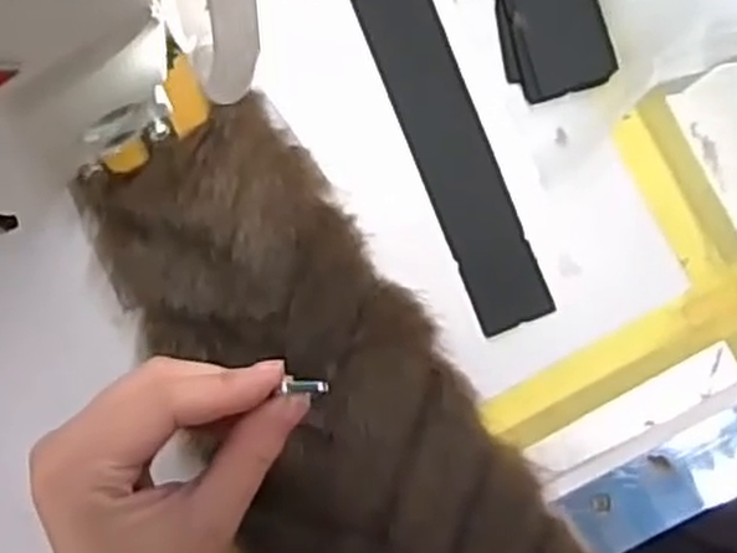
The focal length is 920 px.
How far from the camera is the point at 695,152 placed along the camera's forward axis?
36.7 cm

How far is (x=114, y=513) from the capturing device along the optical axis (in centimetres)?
27.8

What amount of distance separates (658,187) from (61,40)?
0.828 feet

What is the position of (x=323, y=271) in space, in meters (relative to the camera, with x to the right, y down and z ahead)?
(-0.017, -0.001, 0.358)

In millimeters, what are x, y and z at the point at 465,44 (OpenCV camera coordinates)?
(38, -89, 374)

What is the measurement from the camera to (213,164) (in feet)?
1.183

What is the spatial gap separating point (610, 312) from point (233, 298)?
0.149m

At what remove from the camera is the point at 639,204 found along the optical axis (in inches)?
14.54

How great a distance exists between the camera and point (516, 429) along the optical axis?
0.367 meters

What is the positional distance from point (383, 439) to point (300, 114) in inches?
5.21

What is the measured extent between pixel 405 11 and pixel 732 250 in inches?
6.19

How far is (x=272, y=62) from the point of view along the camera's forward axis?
378 mm

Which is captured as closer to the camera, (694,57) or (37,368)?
(694,57)

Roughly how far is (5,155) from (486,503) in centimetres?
23.7

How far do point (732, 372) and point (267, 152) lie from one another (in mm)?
201

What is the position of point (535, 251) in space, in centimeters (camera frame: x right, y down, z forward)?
(6.6, -0.9, 37.2)

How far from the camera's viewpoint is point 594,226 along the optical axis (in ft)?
1.216

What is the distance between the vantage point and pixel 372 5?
37.2cm

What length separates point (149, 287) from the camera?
1.194 ft
